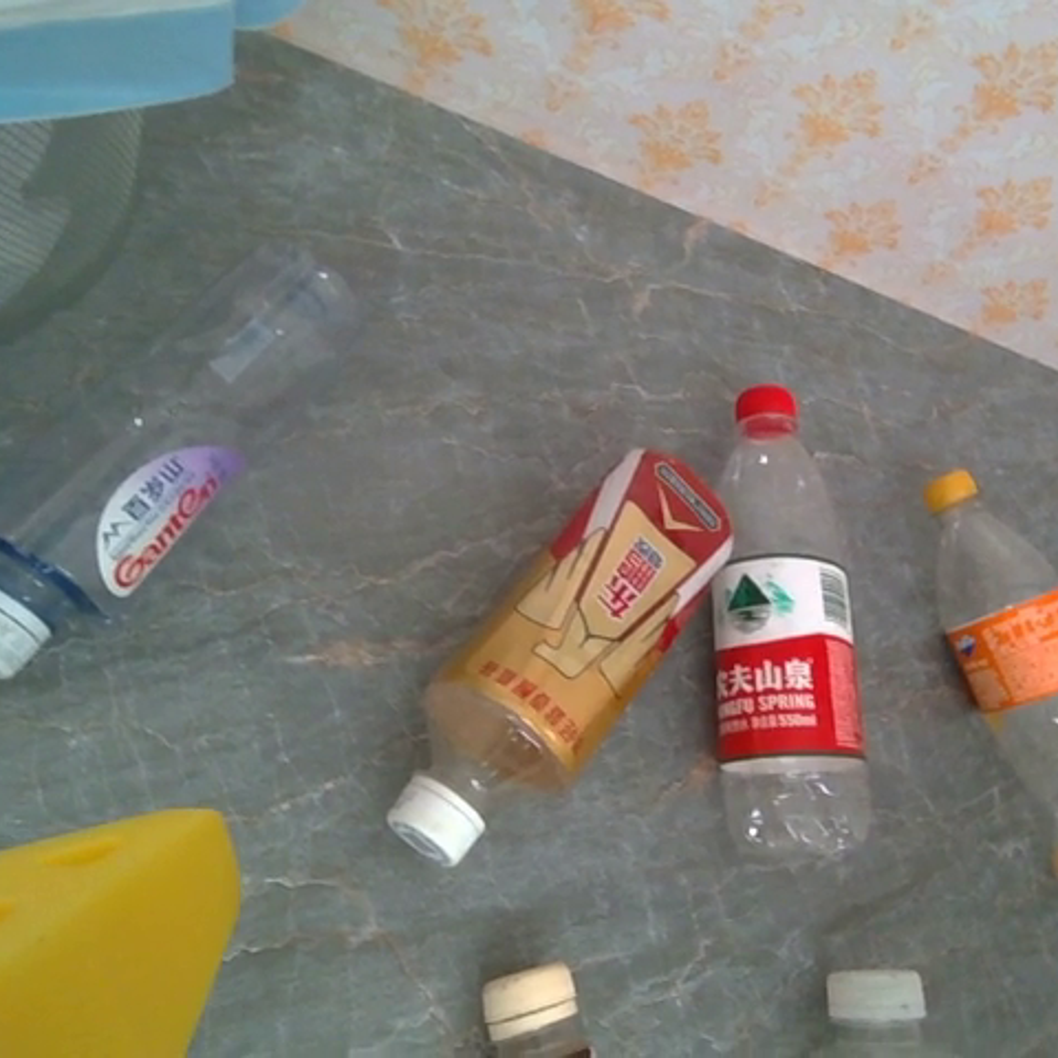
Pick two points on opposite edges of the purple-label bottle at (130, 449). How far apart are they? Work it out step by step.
Physical size ≈ 5.7 cm
Edge pixels: (79, 396), (197, 518)
Size in the image = √((197 - 79)² + (518 - 396)²) = 170 px
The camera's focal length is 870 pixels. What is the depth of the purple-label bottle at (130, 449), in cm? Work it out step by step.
Distance from the camera = focal length × physical size / size in the image = 870 × 5.7 / 170 = 29.2 cm
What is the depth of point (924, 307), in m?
0.634
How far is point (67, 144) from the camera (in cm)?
25.8
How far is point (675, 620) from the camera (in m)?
0.352
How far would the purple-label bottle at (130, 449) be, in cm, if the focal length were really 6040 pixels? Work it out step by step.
Distance from the camera = focal length × physical size / size in the image = 6040 × 5.7 / 170 = 202.5 cm
